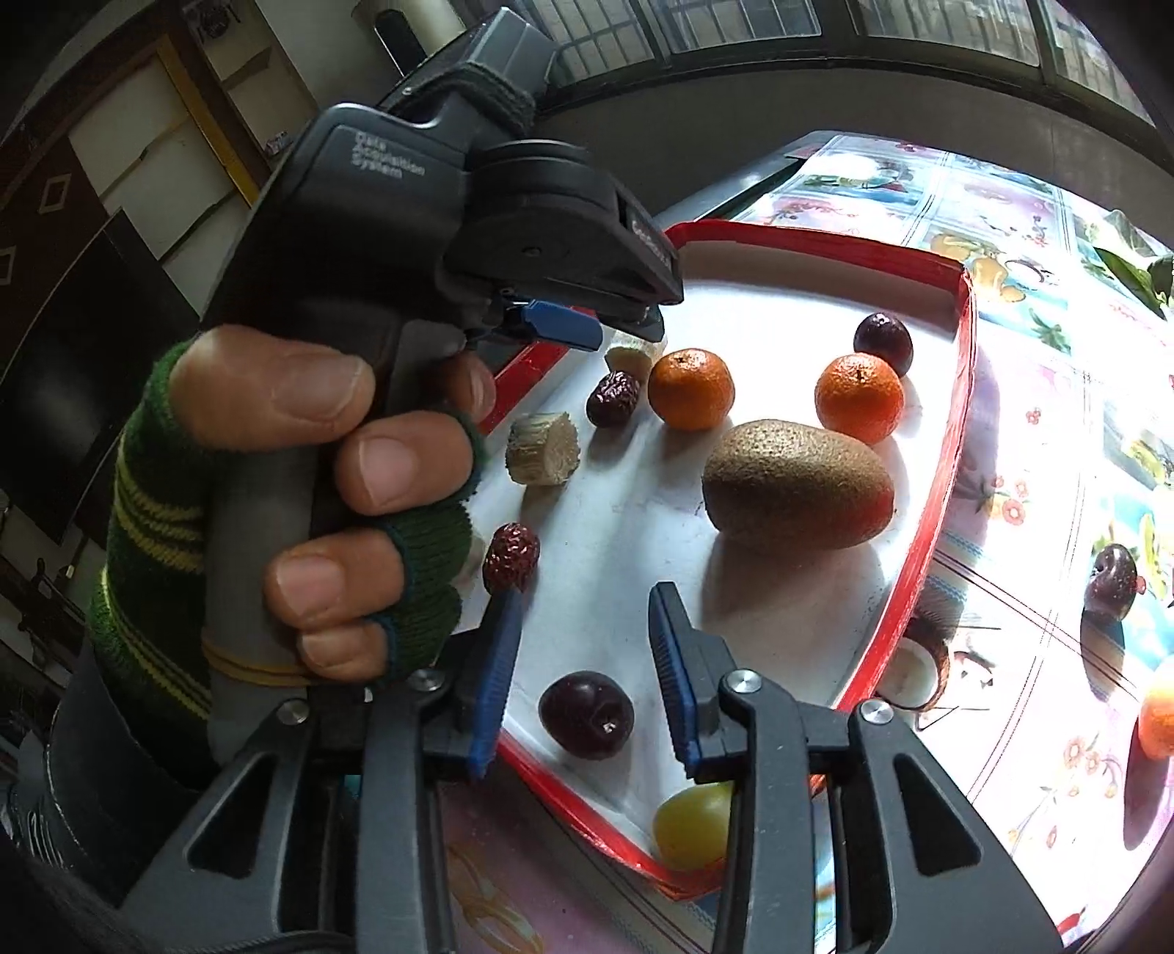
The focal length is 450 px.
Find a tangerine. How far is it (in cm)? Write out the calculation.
Position in the image: (690, 385)
Edges: (647, 389), (734, 389)
Size in pixels = 734 - 647 = 87 px
True size: about 3.5 cm
Distance from the camera = focal length * true size / size in pixels = 450 * 3.5 / 87 = 18.1 cm
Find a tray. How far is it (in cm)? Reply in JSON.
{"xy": [772, 299], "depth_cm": 22.6}
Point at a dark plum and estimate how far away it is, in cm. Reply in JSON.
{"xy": [585, 710], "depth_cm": 11.1}
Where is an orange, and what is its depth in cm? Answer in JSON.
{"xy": [858, 389], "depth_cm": 13.5}
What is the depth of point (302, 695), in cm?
7.1
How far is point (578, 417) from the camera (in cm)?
22.3
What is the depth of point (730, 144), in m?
1.05
